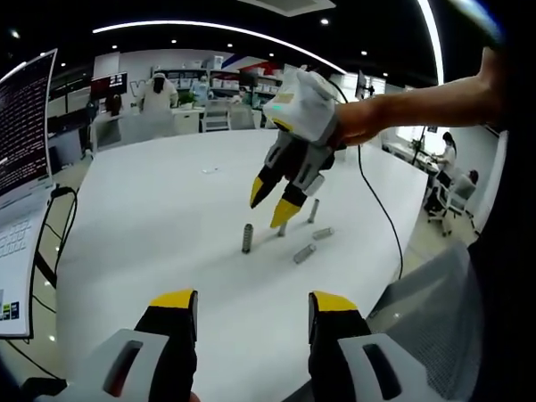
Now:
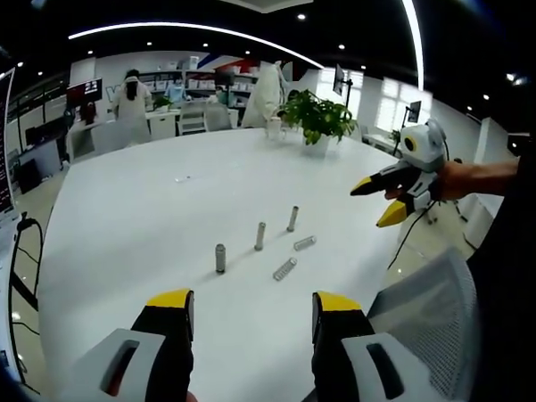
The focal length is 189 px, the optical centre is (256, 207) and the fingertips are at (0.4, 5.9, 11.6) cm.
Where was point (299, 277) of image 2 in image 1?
[317, 262]
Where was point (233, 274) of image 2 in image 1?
[256, 255]
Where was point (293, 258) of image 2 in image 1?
[312, 244]
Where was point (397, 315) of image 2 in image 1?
[402, 308]
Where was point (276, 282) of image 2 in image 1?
[295, 265]
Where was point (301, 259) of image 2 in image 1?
[320, 247]
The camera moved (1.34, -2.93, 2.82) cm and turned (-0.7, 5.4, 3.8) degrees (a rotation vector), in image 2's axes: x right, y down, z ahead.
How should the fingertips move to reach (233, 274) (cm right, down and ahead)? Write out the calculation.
In image 1: (256, 255)
Lens distortion: too large to triangulate
Depth ≈ 29.1 cm
Right of the camera ≈ -3.8 cm
Down from the camera ≈ 10.9 cm
Offset = (right, down, depth) - fingertips = (-3.8, 10.9, 29.1) - (0.4, 5.9, 11.6) = (-4.2, 5.0, 17.5) cm
If I closed now, would that point be between the fingertips? no
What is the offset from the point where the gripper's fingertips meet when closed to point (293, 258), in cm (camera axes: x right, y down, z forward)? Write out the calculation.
In image 1: (312, 244)
Lens distortion: small
Without the rotation = (312, 244) rotated by (0.7, -5.4, -3.8) degrees = (295, 238)
Shift in y = 238 - 258 = -20 px
Pixels from centre = 238 - 207 = 31 px
Depth = (focal length × move down - pixels from centre × move ahead) / shift = (189 × (-2.93) - 31 × 2.82) / (-20) = (-553.77 - 87.42) / (-20) = -641.19 / (-20) = 32.1 cm
Right of the camera ≈ 6.5 cm
Down from the camera ≈ 8.9 cm
Offset = (right, down, depth) - fingertips = (6.5, 8.9, 32.1) - (0.4, 5.9, 11.6) = (6.1, 3.0, 20.5) cm
If I closed now, would that point be between the fingertips? no
